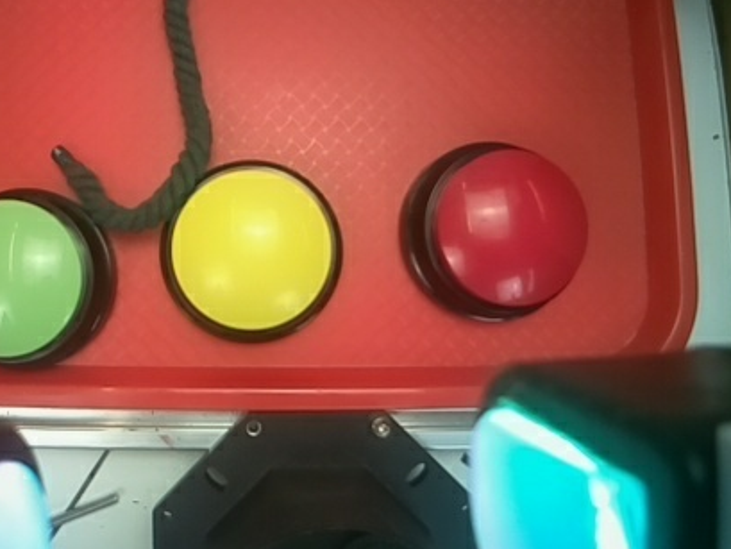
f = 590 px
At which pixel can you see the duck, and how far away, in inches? I can't find the duck in this picture.
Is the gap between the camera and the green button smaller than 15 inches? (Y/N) Y
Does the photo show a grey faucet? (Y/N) N
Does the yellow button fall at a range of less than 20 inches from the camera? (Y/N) Y
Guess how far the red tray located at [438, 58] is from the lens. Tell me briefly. That's 12.0 inches.
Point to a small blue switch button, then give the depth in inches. This photo doesn't show any small blue switch button.
